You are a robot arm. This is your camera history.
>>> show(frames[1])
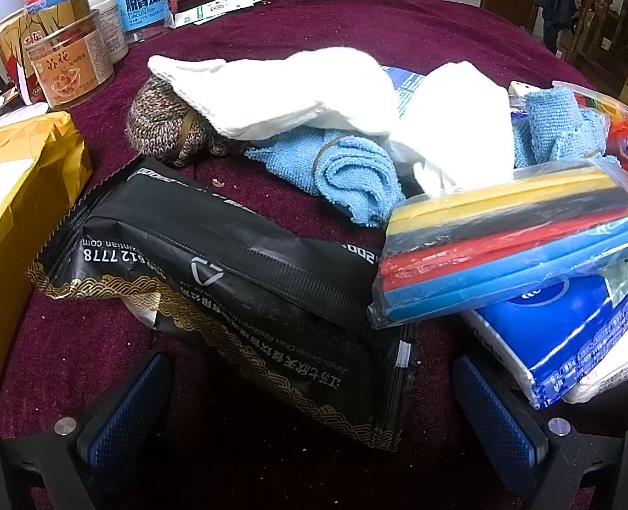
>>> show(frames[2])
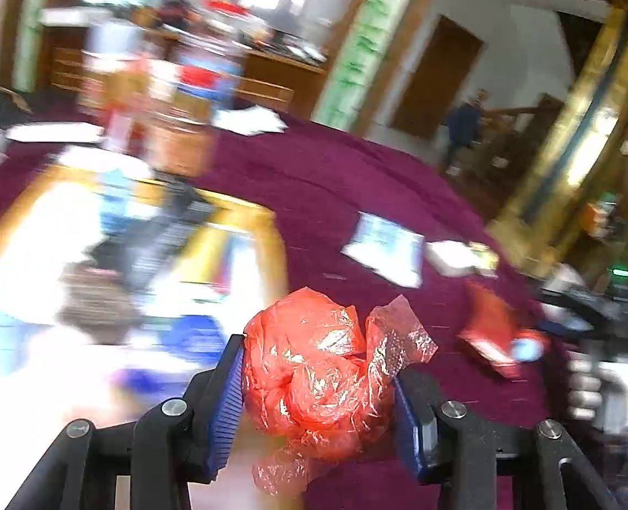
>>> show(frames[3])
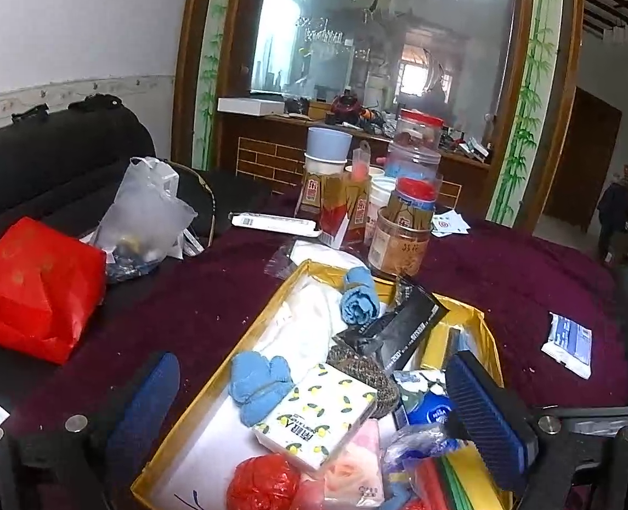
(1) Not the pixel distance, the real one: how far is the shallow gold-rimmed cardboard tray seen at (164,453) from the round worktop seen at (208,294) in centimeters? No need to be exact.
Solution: ~22 cm
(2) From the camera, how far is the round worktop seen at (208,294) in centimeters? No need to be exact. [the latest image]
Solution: ~38 cm
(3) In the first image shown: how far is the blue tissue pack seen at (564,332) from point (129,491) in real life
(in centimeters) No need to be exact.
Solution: ~15 cm
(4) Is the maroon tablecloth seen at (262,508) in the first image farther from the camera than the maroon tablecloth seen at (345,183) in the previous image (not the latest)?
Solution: No
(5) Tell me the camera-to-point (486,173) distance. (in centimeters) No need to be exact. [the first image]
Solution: ~11 cm
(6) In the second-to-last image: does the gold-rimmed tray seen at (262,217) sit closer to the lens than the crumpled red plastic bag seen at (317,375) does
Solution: No
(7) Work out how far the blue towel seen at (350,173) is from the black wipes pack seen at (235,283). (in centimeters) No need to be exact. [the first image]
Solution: ~6 cm
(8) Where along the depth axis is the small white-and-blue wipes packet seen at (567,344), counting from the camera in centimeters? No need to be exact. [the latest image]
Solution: ~37 cm
